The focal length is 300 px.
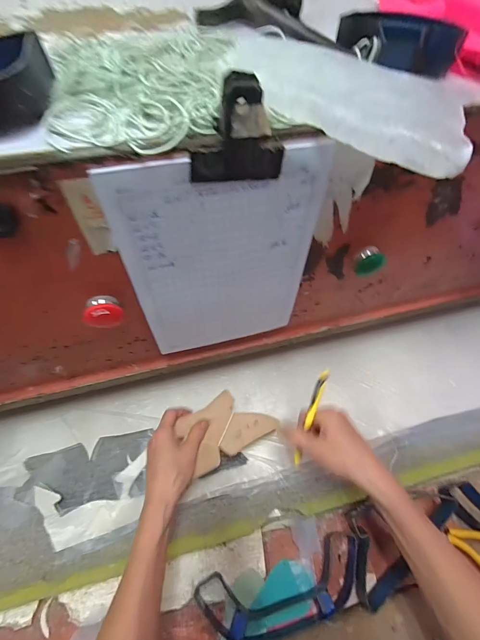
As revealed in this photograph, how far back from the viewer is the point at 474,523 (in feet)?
1.529

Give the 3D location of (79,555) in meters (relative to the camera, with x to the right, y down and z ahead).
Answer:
(-0.225, 0.328, 0.422)

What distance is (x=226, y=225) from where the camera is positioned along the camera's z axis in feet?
0.915

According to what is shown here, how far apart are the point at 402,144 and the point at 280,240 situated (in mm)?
136

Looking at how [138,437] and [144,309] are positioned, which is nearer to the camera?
[144,309]

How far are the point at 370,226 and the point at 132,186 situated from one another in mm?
258

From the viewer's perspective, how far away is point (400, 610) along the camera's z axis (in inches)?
16.16

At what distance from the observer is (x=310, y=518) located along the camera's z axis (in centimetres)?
46.3

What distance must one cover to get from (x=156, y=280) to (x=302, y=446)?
0.962 feet

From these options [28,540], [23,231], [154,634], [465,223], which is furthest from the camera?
[28,540]

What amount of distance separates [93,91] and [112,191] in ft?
0.343

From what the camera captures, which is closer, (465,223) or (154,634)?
(154,634)

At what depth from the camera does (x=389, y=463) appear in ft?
1.654

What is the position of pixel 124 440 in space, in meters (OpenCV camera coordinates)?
(-0.194, 0.202, 0.509)

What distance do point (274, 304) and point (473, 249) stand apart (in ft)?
1.019

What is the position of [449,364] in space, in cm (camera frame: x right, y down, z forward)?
(41.4, 8.9, 59.7)

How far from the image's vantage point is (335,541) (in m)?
0.463

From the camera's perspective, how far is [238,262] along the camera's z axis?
32.0cm

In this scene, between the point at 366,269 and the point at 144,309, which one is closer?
the point at 144,309

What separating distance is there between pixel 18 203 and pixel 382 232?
360mm

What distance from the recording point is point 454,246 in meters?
0.421

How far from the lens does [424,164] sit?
205mm

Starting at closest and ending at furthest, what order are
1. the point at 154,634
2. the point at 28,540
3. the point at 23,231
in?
the point at 23,231 < the point at 154,634 < the point at 28,540
